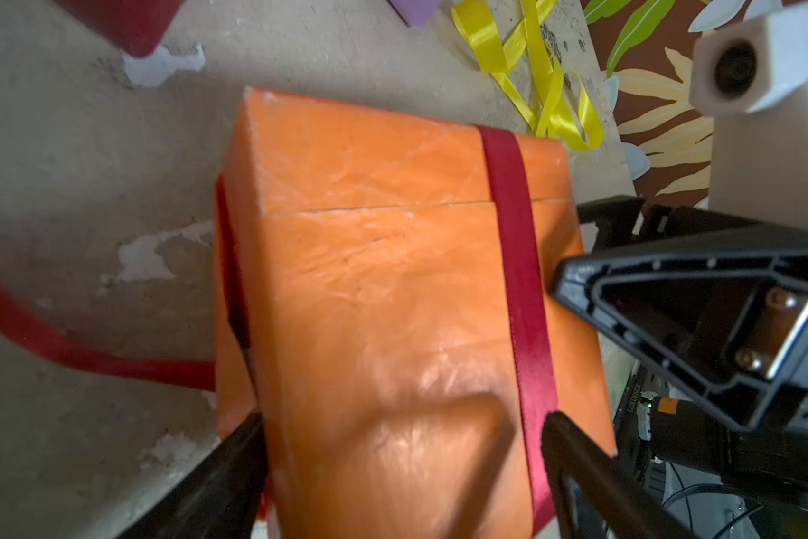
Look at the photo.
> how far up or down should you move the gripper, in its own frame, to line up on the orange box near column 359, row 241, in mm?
up by 52mm
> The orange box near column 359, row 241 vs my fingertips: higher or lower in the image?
higher
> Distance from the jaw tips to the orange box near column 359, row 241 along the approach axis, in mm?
15mm
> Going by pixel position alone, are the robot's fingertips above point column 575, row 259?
no
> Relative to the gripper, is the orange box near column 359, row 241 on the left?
yes
